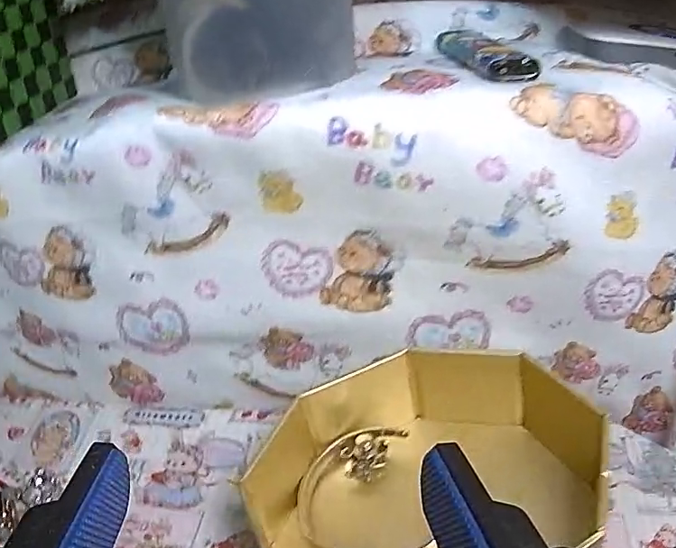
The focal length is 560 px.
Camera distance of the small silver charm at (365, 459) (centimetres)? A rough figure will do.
It's 22 cm away.
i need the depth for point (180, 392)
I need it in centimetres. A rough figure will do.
Depth: 27 cm.
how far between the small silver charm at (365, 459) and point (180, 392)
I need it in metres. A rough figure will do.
Estimated: 0.10 m.
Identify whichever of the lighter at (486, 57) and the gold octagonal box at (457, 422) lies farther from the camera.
Probably the gold octagonal box.
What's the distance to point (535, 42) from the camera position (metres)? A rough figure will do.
It's about 0.25 m away.
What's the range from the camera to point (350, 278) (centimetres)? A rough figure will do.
That's 22 cm.
